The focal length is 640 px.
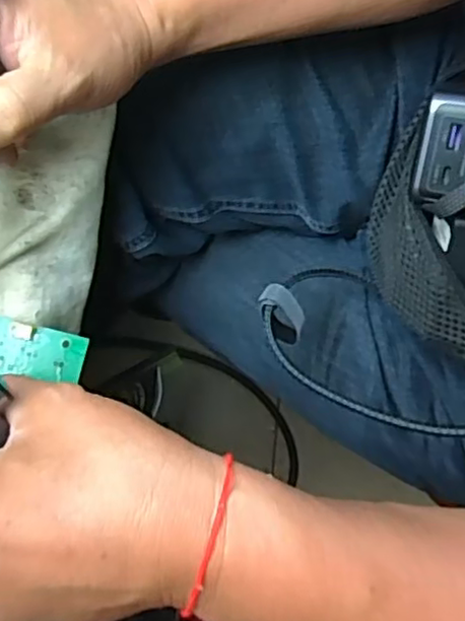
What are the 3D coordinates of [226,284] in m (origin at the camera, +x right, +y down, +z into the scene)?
(-0.005, -0.019, 0.453)

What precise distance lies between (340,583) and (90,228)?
8.05 inches

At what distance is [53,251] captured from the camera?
1.071 feet

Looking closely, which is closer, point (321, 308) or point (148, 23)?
point (148, 23)

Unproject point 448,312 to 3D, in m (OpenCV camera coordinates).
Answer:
(0.108, -0.001, 0.344)

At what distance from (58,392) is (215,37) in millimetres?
188

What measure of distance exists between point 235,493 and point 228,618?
4.5 centimetres

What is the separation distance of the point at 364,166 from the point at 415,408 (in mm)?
152

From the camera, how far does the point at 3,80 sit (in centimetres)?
23.0

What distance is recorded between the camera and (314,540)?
231mm

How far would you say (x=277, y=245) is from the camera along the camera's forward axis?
456mm

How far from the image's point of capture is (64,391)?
0.246 metres

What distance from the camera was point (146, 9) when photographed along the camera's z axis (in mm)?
278

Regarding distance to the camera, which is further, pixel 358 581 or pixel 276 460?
pixel 276 460

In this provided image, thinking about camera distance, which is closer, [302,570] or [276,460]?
[302,570]

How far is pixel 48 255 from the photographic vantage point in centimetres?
32.5

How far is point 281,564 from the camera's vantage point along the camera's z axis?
8.95 inches

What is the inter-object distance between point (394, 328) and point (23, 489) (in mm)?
270

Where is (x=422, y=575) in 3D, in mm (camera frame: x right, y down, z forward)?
(63, 88, 240)

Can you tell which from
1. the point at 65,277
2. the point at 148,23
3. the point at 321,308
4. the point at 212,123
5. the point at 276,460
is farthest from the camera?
the point at 276,460

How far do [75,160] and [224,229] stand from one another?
0.135 meters

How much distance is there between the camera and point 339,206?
0.417m

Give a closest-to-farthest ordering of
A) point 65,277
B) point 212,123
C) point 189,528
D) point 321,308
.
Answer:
1. point 189,528
2. point 65,277
3. point 212,123
4. point 321,308
